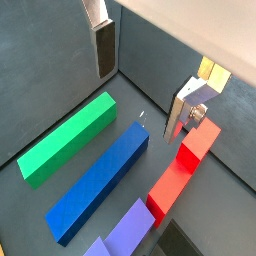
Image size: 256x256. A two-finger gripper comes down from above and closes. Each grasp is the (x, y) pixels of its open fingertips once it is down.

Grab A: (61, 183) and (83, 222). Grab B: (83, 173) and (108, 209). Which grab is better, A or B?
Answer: B

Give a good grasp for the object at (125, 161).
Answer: [[94, 159], [123, 194]]

